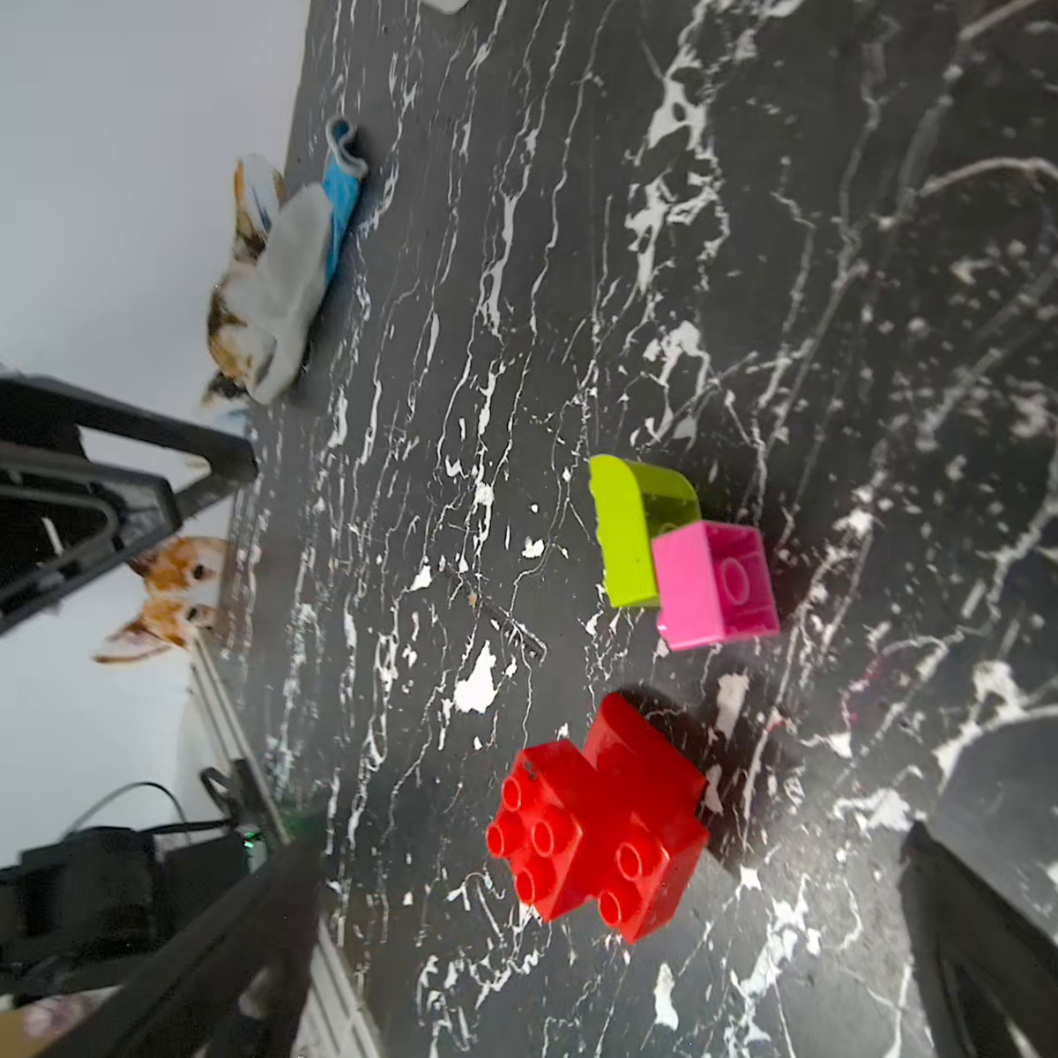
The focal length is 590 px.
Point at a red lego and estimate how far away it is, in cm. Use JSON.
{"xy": [598, 831], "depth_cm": 15.9}
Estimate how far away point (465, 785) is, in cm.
29.3
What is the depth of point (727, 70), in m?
0.209
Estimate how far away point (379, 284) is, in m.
0.394
